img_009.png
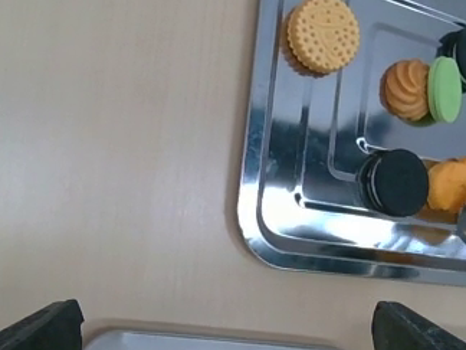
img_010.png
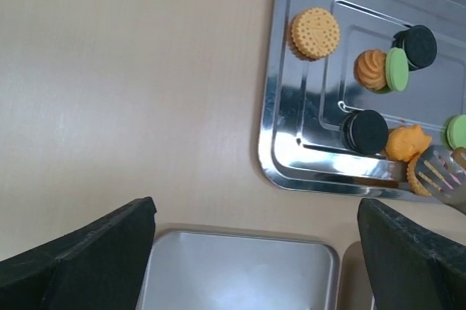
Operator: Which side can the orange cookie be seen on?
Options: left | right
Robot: right
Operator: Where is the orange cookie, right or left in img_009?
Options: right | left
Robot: right
